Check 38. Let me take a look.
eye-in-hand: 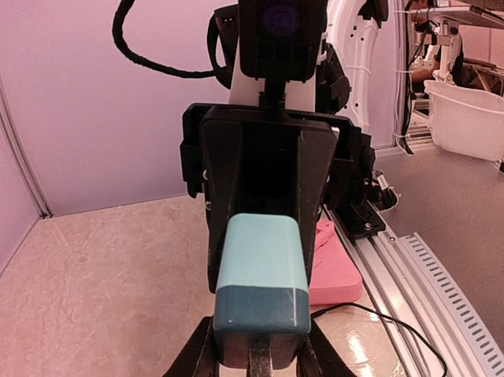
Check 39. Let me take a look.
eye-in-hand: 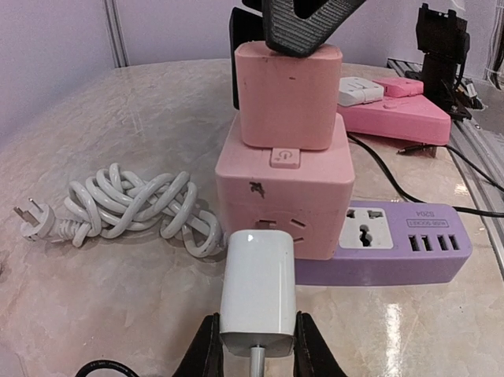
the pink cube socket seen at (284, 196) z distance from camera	11.3 cm
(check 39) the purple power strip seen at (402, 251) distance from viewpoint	14.3 cm
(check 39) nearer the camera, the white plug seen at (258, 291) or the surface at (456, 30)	the white plug seen at (258, 291)
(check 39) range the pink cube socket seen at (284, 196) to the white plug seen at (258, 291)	4.1 cm
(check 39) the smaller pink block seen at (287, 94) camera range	10.1 cm
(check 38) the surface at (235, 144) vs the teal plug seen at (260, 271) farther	the surface at (235, 144)
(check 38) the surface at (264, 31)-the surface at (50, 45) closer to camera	the surface at (264, 31)
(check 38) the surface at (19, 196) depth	56.4 cm
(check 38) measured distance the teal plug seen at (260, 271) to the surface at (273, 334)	1.8 cm
